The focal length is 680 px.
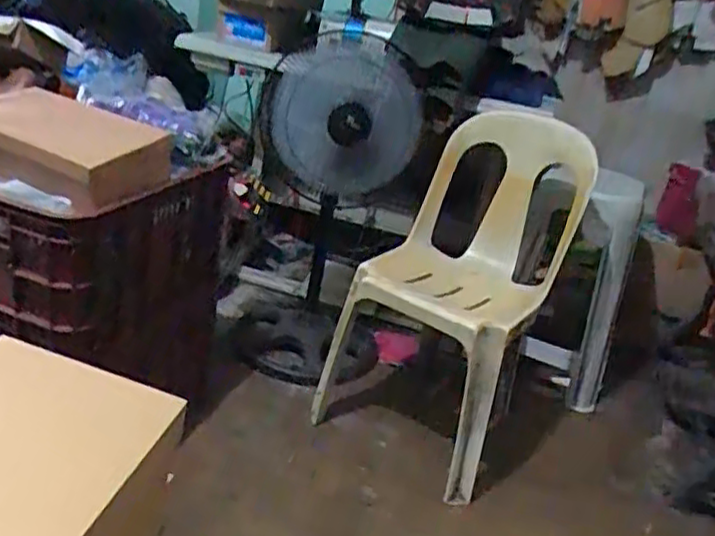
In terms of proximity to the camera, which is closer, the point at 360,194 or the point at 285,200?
the point at 360,194

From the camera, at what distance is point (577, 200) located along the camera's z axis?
1.615m

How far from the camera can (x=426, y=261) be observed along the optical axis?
5.575 ft

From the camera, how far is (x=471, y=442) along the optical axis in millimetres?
1451

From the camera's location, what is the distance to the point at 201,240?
4.444 feet

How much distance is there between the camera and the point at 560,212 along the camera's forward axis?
1.895m

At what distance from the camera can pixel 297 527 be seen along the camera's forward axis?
1407 millimetres

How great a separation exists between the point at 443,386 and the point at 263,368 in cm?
49.5

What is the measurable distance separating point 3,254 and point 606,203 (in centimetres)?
140.1

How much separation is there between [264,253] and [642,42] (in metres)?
1.346

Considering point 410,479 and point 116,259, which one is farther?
point 410,479

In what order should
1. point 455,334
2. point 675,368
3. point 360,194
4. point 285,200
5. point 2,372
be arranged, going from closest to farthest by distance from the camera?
point 2,372
point 455,334
point 360,194
point 675,368
point 285,200

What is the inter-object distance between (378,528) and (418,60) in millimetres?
1037

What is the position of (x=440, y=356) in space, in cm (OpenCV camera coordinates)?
(22.6, 24.1, 185.8)

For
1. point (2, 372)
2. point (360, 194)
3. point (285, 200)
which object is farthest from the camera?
point (285, 200)

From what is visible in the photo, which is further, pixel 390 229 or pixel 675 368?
pixel 390 229

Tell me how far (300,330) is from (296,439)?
15.15 inches

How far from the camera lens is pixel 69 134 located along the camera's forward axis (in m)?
1.214

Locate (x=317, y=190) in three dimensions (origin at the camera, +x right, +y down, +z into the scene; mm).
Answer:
(-96, -186, 1639)

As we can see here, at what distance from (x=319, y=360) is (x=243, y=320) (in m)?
0.291

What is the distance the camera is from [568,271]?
210.2 cm

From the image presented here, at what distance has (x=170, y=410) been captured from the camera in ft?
3.320

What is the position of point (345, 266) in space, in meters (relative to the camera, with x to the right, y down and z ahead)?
(-0.037, -0.005, 2.114)
